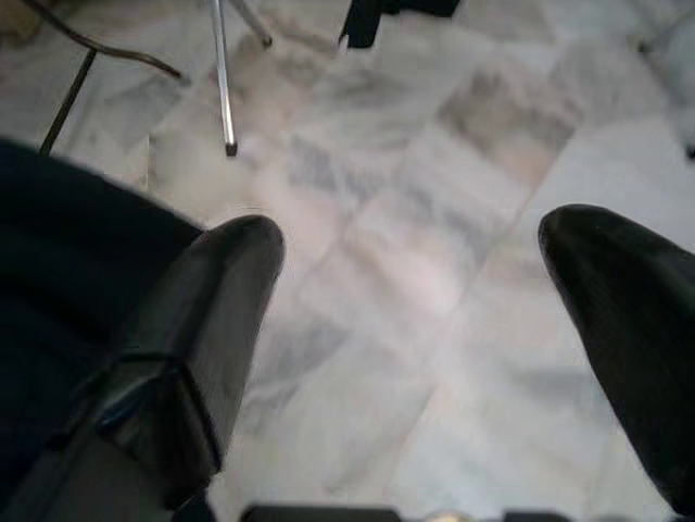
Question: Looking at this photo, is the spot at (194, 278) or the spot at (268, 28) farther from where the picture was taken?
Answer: The spot at (268, 28).

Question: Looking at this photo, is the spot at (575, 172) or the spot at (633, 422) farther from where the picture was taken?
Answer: The spot at (575, 172).

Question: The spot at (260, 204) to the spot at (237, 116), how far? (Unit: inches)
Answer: 10.8 in.

